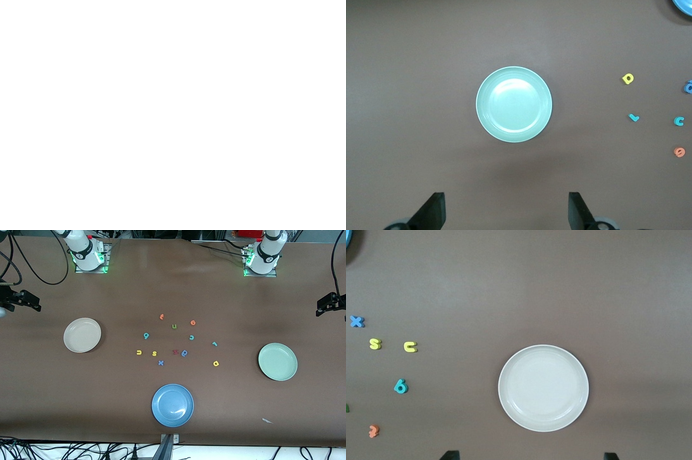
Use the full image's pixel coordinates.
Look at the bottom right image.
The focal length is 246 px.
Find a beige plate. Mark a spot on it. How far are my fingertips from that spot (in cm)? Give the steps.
Where the fingertips would meet: pixel (533, 458), depth ≈ 16.4 cm
Beige plate: pixel (543, 389), depth ≈ 55.6 cm
Ahead = object depth − fingertip depth = 55.6 − 16.4 = 39.2 cm
Right of the fingertips ≈ -0.4 cm
Down from the fingertips ≈ -1.4 cm
Distance = √(ahead² + right² + down²) = √(39.2² + (-0.4)² + (-1.4)²) = 39.2 cm
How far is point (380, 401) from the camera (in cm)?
57.9
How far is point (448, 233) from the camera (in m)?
0.51
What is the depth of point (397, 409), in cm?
58.1
